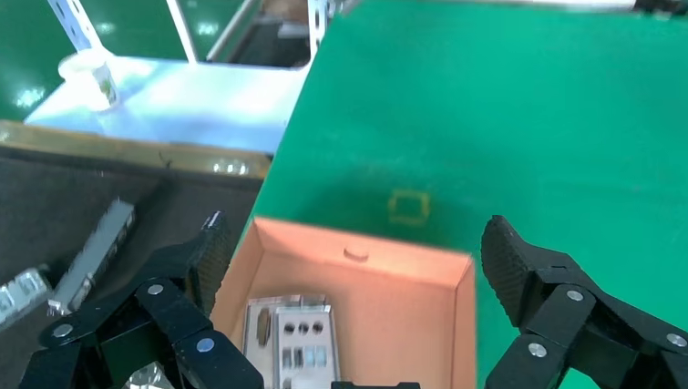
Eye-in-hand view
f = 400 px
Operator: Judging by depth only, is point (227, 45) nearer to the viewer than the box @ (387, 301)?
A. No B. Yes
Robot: A
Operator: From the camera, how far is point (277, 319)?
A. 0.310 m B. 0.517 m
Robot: A
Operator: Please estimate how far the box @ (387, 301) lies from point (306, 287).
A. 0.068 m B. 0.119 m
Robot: A
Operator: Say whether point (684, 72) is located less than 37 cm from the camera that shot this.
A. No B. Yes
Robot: A
